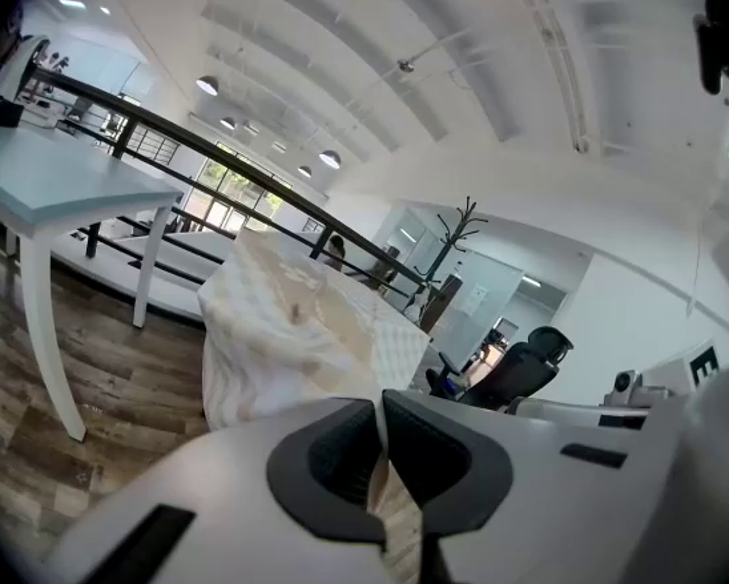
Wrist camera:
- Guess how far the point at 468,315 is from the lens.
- About 381.1 cm
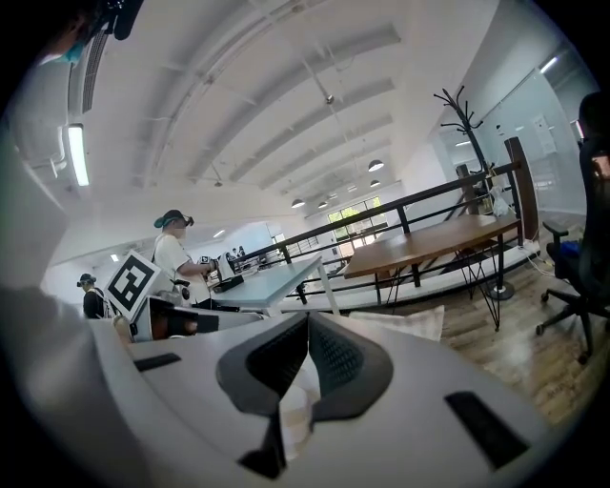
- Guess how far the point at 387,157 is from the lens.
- About 543.2 cm
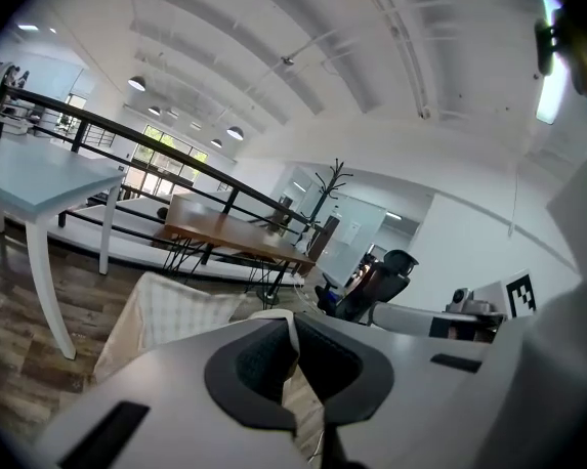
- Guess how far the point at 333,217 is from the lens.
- About 250.1 cm
